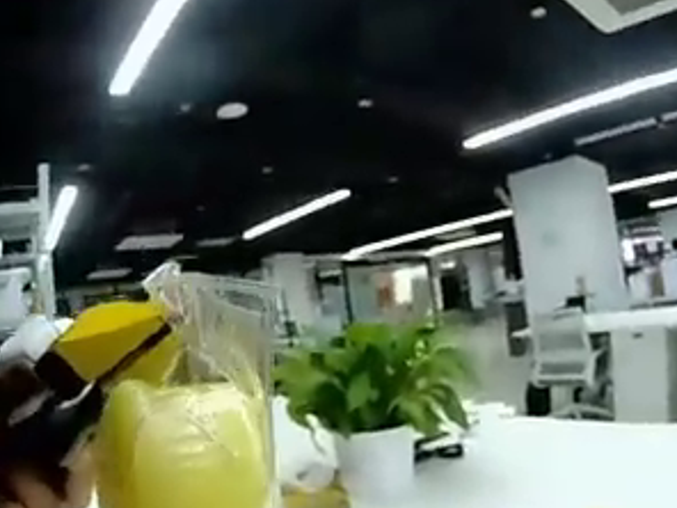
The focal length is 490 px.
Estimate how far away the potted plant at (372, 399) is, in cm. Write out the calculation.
True size ≈ 25.5 cm
Endpoints: (332, 432), (447, 340)
Size in pixels = sqrt((447 - 332)^2 + (432 - 340)^2) = 147 px
Depth = focal length * true size / size in pixels = 490 * 25.5 / 147 = 85.0 cm
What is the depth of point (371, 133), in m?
3.982
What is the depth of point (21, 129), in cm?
292.0
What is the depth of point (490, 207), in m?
5.470
